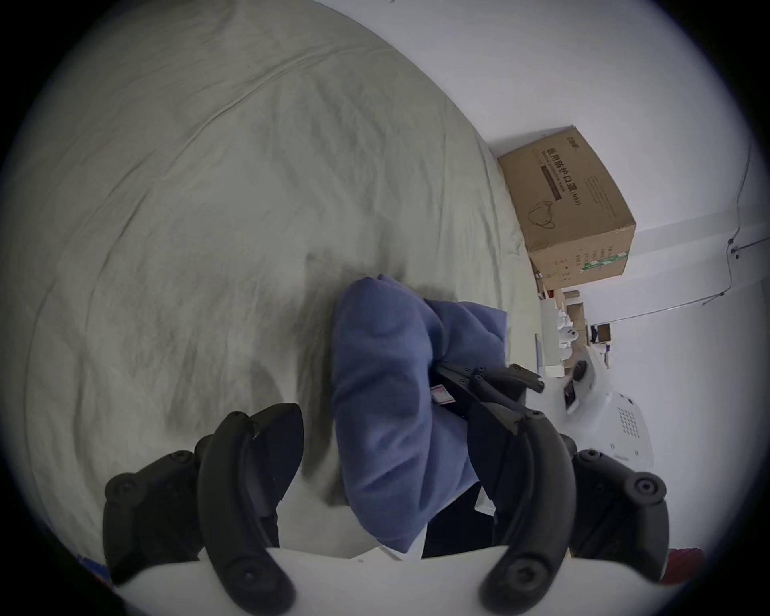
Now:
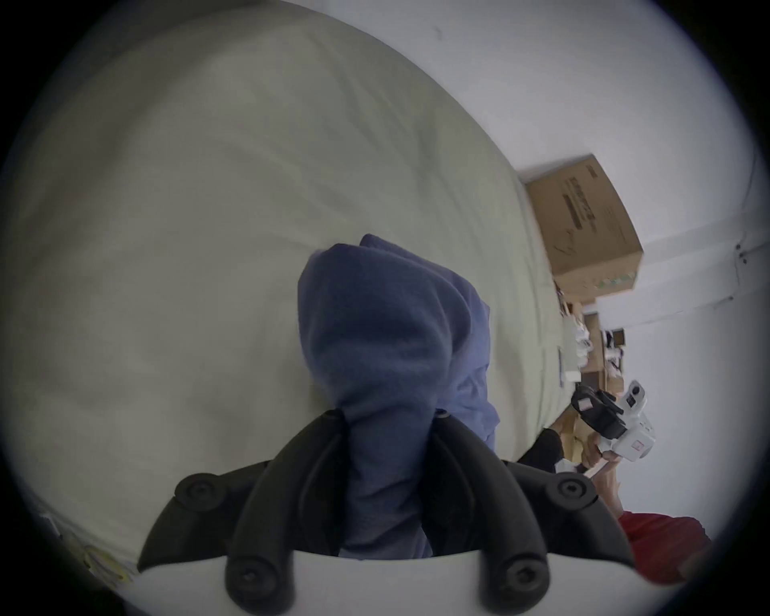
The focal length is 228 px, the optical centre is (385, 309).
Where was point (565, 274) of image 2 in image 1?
[543, 250]
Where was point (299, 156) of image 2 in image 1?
out of view
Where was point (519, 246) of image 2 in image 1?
[463, 185]
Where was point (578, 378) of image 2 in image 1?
[560, 373]
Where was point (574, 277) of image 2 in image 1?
[553, 254]
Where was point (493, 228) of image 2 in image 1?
[402, 138]
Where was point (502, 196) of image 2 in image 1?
[443, 132]
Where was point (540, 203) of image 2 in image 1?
[513, 175]
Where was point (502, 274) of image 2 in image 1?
[406, 189]
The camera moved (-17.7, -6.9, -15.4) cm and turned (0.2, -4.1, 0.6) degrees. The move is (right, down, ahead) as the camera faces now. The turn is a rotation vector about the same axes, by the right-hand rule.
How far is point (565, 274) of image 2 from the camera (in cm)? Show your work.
In image 1: (543, 250)
Lens distortion: too large to triangulate
Depth by eye ~ 85.3 cm
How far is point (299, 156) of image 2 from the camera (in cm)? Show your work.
In image 1: out of view, so can't triangulate
Depth by eye ~ 16.3 cm
